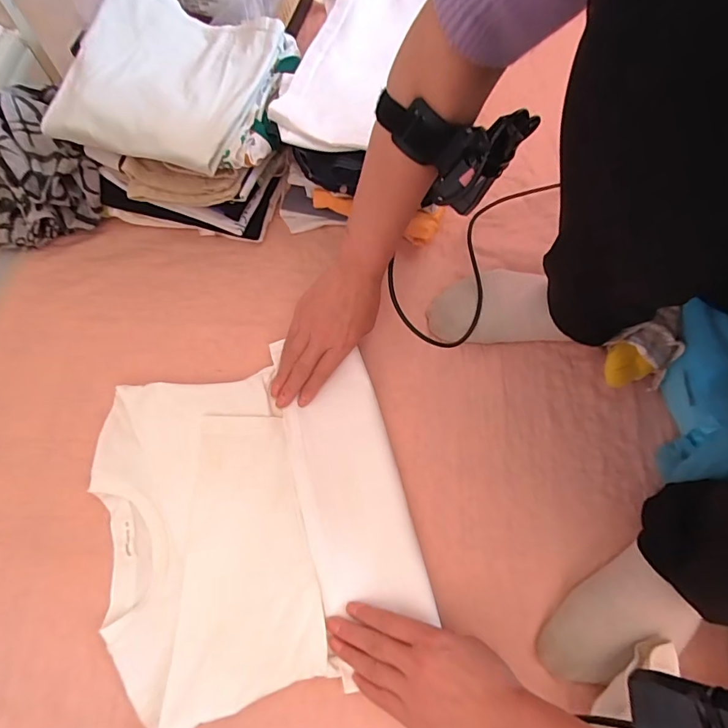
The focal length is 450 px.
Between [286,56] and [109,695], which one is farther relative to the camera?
[286,56]

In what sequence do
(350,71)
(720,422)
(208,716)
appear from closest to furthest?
(208,716), (720,422), (350,71)

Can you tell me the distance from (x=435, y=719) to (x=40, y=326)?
1.790 feet

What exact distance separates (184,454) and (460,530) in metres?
0.29

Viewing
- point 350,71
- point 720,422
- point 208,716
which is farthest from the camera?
point 350,71

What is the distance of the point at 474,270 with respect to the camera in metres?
0.55

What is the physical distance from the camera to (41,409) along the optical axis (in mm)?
475

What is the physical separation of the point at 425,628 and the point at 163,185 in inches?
19.57

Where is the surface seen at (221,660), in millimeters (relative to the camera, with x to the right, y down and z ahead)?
(-124, 259, 394)

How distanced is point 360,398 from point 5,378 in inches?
15.04

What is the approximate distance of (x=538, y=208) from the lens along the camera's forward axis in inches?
23.28

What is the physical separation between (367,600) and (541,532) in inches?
7.31

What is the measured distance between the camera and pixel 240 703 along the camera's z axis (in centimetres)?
38.5

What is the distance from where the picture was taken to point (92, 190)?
51.3 cm

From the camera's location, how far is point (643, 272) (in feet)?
1.26

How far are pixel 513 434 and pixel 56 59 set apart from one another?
2.934ft

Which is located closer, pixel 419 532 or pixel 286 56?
pixel 419 532

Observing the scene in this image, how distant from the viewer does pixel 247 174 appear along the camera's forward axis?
0.48 meters

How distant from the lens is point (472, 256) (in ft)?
1.82

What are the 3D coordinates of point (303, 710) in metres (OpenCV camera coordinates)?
(-0.053, 0.307, 0.400)

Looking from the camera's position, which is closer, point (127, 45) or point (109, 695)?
point (109, 695)

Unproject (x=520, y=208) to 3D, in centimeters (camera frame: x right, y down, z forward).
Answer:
(20.1, -19.9, 58.8)

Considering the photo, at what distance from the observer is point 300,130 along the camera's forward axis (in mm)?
454
